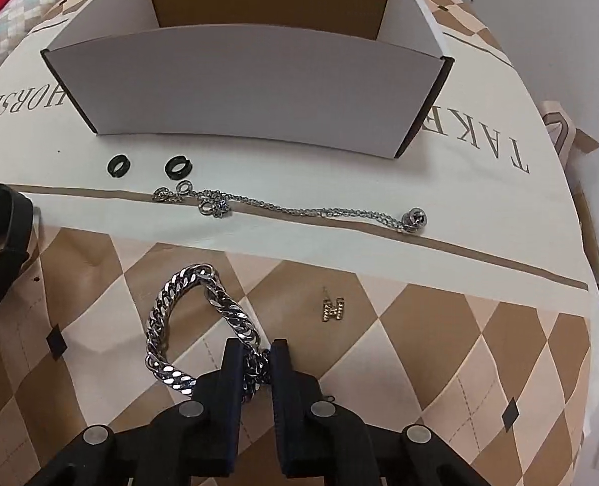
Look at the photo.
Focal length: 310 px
the spot at 231,159/the spot at 129,79 farther from lens: the spot at 231,159
camera range to the spot at 130,402: 4 inches
dist the spot at 164,244 to the white cardboard box located at 248,83: 3 inches
Euclidean distance the spot at 40,374 to the spot at 231,159: 6 inches
depth reading for the white cardboard box located at 248,83: 5 inches
